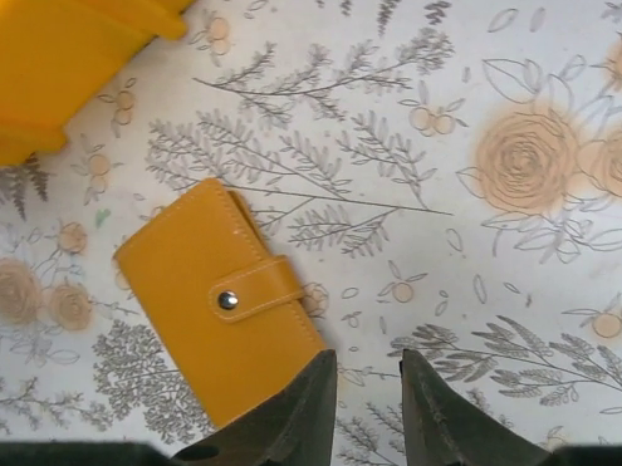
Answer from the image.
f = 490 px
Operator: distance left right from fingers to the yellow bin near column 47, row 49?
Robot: left by 0.131 metres
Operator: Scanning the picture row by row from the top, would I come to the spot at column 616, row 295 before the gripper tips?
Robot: yes
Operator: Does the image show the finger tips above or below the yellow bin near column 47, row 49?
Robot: below
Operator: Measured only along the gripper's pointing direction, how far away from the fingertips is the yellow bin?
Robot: 0.123 metres
